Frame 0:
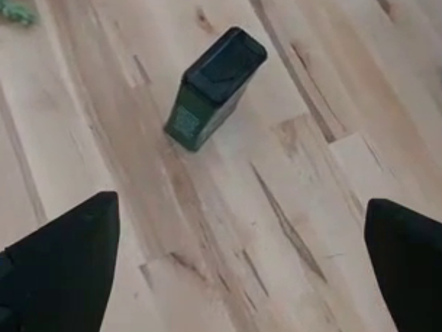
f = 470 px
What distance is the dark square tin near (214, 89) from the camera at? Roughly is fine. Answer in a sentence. The distance from the camera to the dark square tin near (214, 89) is 28 centimetres.
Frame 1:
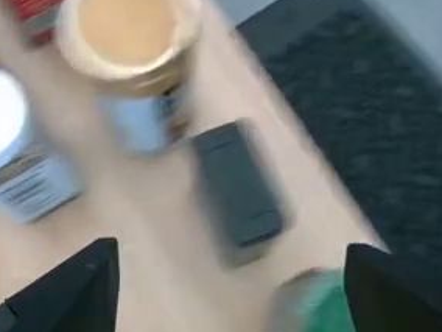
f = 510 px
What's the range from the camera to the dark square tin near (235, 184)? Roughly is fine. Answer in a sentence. The depth at the dark square tin near (235, 184) is 23 centimetres.
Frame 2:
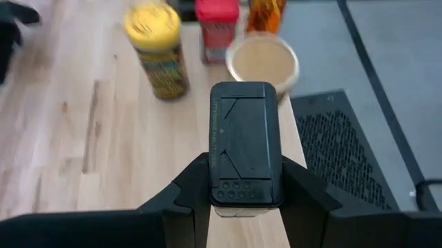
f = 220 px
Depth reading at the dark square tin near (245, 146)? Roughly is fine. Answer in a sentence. Measured from the camera, the dark square tin near (245, 146) is 9 centimetres away.
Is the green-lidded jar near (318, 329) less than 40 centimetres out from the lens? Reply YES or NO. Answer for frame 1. YES
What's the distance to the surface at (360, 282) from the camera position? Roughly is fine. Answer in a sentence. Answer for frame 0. The camera is separated from the surface at (360, 282) by 35 centimetres.
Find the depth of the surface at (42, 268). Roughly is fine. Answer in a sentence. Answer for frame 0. The distance from the camera to the surface at (42, 268) is 7 centimetres.
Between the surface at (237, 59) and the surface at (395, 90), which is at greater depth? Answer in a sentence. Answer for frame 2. Comparing the surface at (395, 90) and the surface at (237, 59), the more distant object is the surface at (395, 90).
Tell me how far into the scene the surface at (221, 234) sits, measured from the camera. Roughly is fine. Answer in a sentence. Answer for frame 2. Relative to the camera, the surface at (221, 234) sits at a depth of 32 centimetres.
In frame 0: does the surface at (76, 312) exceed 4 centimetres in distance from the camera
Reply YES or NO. YES
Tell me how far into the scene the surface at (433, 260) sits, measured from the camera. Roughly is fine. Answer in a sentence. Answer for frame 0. From the lens, the surface at (433, 260) is about 8 centimetres away.
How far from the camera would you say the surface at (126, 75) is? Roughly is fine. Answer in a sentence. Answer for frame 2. The estimated depth of the surface at (126, 75) from the camera is 47 centimetres.
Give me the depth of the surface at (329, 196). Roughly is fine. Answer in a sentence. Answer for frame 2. Looking through the camera, the surface at (329, 196) is about 7 centimetres away.
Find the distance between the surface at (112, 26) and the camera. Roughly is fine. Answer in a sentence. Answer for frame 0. The photo places the surface at (112, 26) at a depth of 37 centimetres.
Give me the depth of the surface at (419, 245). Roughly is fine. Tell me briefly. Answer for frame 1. The depth of the surface at (419, 245) is 64 centimetres.
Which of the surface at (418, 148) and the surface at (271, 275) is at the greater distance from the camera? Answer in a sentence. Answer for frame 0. As for the surface at (418, 148) and the surface at (271, 275), the farther away is the surface at (418, 148).
